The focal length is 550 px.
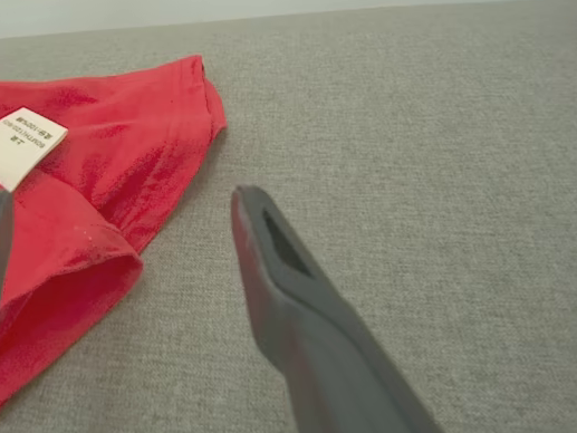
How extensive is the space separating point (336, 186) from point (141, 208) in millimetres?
82

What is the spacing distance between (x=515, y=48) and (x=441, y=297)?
0.655 feet

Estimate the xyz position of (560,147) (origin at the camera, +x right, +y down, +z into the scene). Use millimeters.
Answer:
(111, -29, 259)

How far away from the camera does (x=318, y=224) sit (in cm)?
22.0

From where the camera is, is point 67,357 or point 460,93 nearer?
point 67,357

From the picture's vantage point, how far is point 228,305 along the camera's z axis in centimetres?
19.1

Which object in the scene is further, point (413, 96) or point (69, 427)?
point (413, 96)

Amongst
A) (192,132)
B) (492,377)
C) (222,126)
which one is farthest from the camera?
(222,126)

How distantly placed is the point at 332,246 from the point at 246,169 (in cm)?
5.7

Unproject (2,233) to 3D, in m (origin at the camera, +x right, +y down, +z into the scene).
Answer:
(-0.052, 0.003, 0.090)

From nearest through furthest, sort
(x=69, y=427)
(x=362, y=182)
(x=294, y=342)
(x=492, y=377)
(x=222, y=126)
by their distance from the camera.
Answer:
(x=294, y=342) → (x=69, y=427) → (x=492, y=377) → (x=362, y=182) → (x=222, y=126)

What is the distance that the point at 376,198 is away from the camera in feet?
0.762

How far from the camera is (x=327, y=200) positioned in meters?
0.230

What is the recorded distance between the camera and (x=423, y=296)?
19.7cm

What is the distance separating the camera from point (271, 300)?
0.290ft

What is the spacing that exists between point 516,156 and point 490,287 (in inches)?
3.01

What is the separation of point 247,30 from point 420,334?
268 millimetres

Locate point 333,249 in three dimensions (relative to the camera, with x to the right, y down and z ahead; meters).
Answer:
(0.015, 0.012, 0.211)

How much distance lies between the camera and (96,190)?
0.638ft

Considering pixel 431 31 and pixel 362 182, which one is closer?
pixel 362 182

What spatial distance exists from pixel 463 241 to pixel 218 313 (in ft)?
0.303

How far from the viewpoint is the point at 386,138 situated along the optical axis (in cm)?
26.3

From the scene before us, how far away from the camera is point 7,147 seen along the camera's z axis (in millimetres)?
179
